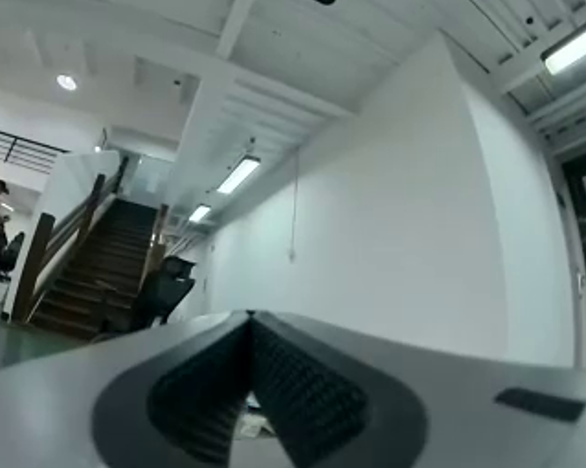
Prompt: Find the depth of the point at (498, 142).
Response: 1.44 meters

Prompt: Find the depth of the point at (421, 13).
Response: 1.39 meters

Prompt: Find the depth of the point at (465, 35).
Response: 1.51 meters

